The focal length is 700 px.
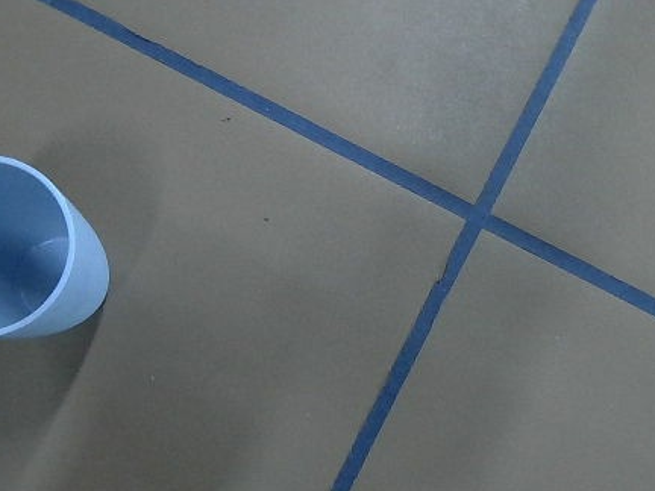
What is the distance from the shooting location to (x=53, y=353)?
391 millimetres

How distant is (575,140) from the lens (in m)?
0.429

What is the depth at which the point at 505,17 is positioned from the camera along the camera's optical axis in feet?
1.448

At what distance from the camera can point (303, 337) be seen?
15.74 inches

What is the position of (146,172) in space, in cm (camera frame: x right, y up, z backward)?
(-10.6, 4.3, -41.3)

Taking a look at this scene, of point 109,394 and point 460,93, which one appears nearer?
point 109,394

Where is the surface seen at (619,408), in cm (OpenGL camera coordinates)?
(16.9, -9.4, -40.1)

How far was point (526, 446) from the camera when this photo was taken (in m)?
0.394

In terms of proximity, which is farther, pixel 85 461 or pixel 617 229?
pixel 617 229

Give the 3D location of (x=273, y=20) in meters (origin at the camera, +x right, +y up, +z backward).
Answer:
(-0.033, 0.136, -0.434)

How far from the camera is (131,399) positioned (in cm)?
38.9

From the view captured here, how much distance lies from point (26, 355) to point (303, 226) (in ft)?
0.566

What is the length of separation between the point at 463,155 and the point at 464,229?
4.5 centimetres

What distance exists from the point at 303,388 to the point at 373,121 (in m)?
0.164

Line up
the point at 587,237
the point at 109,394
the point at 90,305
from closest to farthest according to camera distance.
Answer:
the point at 90,305 → the point at 109,394 → the point at 587,237

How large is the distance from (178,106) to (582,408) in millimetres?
295

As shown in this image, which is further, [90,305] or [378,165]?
[378,165]

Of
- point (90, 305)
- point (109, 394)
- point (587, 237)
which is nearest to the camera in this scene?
point (90, 305)

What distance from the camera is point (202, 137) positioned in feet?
1.373

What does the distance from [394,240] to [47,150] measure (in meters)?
0.209

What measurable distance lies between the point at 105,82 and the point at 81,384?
0.582ft

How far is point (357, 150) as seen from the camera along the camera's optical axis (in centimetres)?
42.1

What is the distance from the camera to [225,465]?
0.385m
